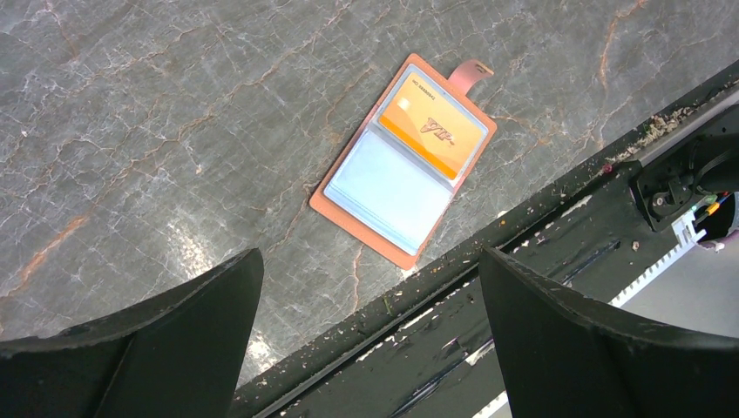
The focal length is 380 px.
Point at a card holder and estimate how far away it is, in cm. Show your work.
Pixel: (389, 187)
Edges: (358, 237), (475, 61)
Size in the image = √((475 - 358)² + (237 - 61)²) = 211 px
Actual size ≈ 17.9 cm
Depth = focal length · actual size / size in the image = 380 · 17.9 / 211 = 32.2 cm
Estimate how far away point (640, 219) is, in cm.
40.9
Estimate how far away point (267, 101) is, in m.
0.290
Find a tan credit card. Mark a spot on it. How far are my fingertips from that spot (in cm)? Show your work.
Where the fingertips would meet: pixel (370, 257), depth ≈ 14.9 cm
Tan credit card: pixel (427, 122), depth ≈ 32.3 cm
Forward = object depth - fingertip depth = 32.3 - 14.9 = 17.4 cm
Right of the fingertips ≈ 4.6 cm
Down from the fingertips ≈ -9.4 cm
Total distance = √(forward² + right² + down²) = √(17.4² + 4.6² + (-9.4)²) = 20.3 cm
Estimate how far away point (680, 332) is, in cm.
7.1
